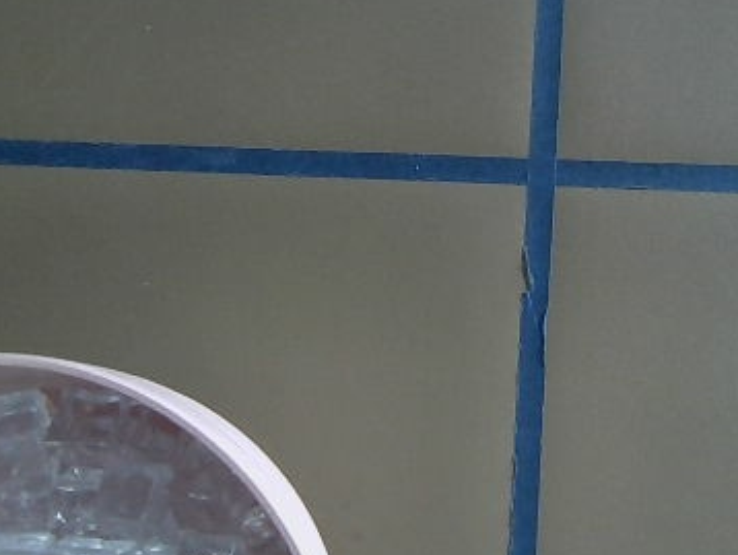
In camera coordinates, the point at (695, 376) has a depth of 34 cm.
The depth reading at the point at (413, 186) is 36 cm.
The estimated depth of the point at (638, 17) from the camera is 34 cm.
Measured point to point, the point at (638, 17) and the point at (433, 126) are 9 cm apart.
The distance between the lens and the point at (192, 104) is 37 cm.
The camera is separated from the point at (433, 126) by 36 cm.
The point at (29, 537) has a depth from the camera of 34 cm.
